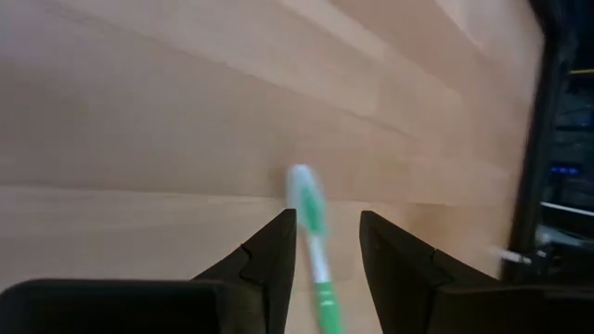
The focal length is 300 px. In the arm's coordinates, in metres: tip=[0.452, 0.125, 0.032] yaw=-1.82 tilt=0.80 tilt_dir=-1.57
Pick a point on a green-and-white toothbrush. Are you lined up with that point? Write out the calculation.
Green-and-white toothbrush: pixel (306, 199)
Where the gripper would land if it went straight down: (273, 205)
Gap right in the picture ≈ 0.016 m
Gap up in the picture ≈ 0.000 m
Picture right, in the arm's axes = (cos(yaw), sin(yaw)) = (cos(-1.82), sin(-1.82)) = (-0.247, -0.969)
Picture up, in the arm's axes = (-sin(yaw), cos(yaw)) = (0.969, -0.247)
Move = gap right × picture right + gap up × picture up = 0.016 × (-0.247, -0.969) + 0.000 × (0.969, -0.247) = (-0.004, -0.016) m
Goal = tip + move = (0.452, 0.125) + (-0.004, -0.016) = (0.448, 0.109) m
Length of the move = √((-0.004)² + (-0.016)²) = 0.016 m
Lined up (within 0.02 m)? 0.016 < 0.02, so yes
